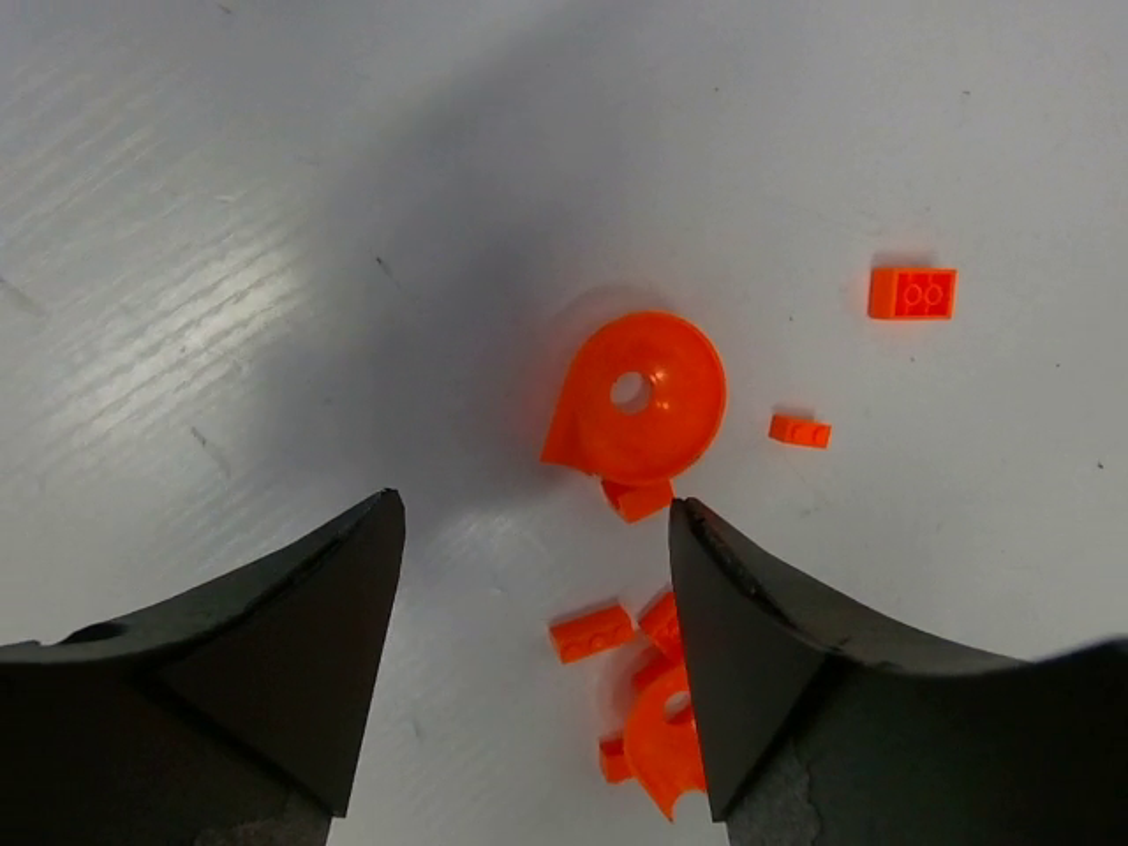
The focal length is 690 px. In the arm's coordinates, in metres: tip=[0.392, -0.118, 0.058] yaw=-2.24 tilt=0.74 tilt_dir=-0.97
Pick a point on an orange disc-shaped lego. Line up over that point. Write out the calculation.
Orange disc-shaped lego: pixel (644, 441)
Going straight down, the gripper lands at: (495, 458)
Offset right in the picture ≈ 0.040 m
Offset up in the picture ≈ 0.006 m
Picture right, in the arm's axes = (cos(yaw), sin(yaw)) = (cos(-2.24), sin(-2.24)) = (-0.620, -0.784)
Picture up, in the arm's axes = (-sin(yaw), cos(yaw)) = (0.784, -0.620)
Move = offset right * picture right + offset up * picture up = 0.040 * (-0.620, -0.784) + 0.006 * (0.784, -0.620) = (-0.020, -0.035) m
New position = tip + move = (0.392, -0.118) + (-0.020, -0.035) = (0.372, -0.153) m
Distance to move = sqrt((-0.020)^2 + (-0.035)^2) = 0.040 m
Lined up before moving (within 0.02 m)? 0.040 >= 0.02, so no
